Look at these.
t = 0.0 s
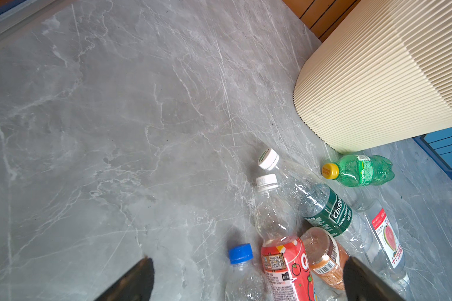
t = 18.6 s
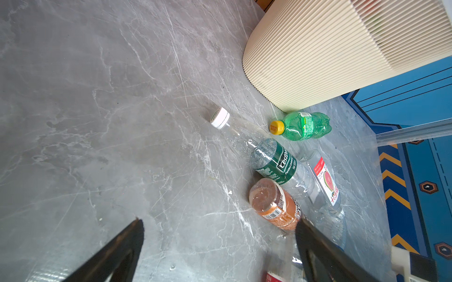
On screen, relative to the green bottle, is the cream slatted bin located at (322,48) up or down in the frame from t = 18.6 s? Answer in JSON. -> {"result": "up"}
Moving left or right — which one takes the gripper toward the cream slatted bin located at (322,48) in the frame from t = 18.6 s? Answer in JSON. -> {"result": "right"}
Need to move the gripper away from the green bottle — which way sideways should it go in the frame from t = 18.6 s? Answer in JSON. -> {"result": "left"}
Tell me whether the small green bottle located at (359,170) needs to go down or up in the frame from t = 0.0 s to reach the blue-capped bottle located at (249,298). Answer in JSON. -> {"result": "down"}
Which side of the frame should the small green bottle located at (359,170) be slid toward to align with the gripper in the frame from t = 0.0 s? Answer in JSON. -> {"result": "left"}
